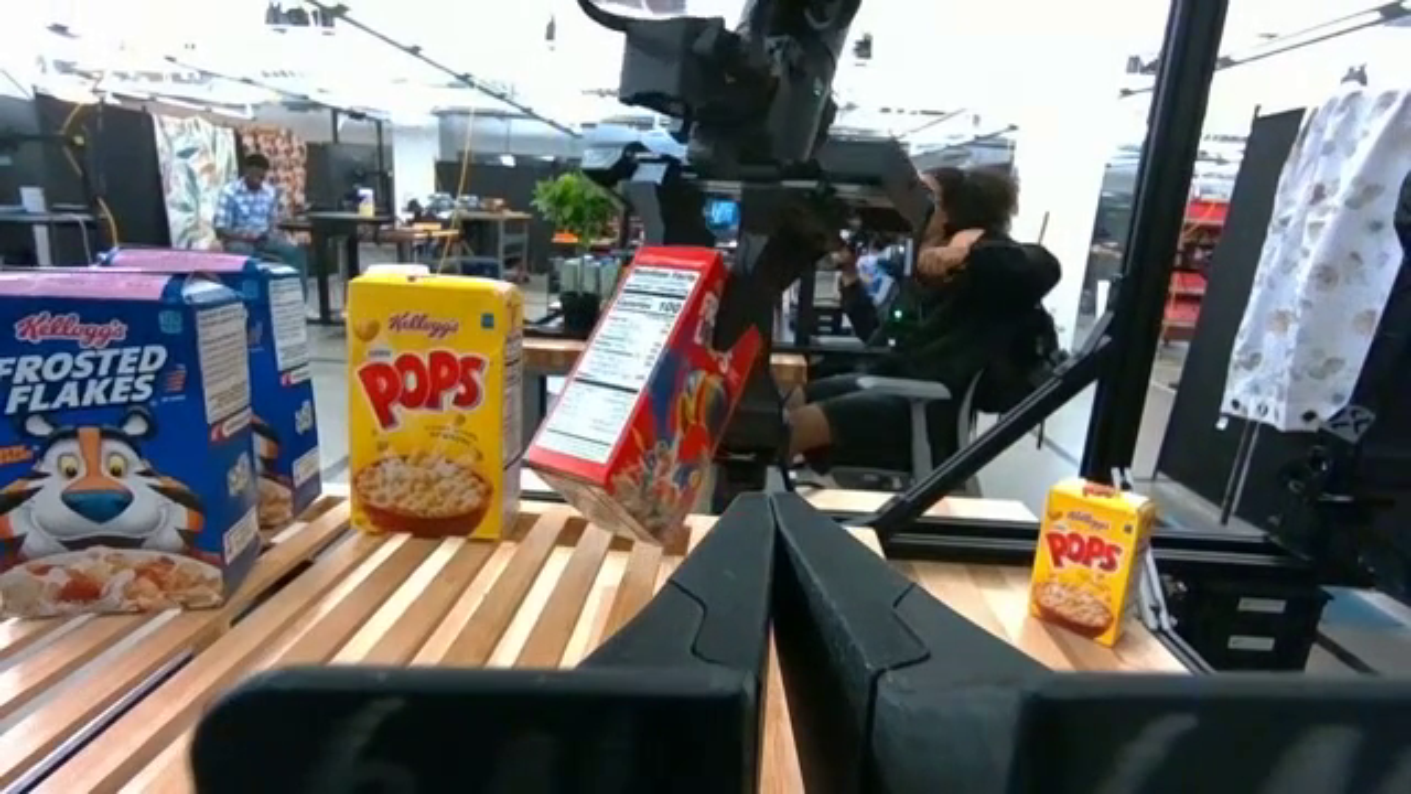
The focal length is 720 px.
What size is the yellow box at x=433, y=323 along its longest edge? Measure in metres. approx. 0.122 metres
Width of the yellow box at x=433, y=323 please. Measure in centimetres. approx. 7.7 centimetres
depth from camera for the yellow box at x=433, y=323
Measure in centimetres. approx. 31.5 centimetres
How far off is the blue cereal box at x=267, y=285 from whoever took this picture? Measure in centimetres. approx. 31.8 centimetres
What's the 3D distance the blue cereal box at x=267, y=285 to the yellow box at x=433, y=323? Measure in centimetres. approx. 7.9 centimetres
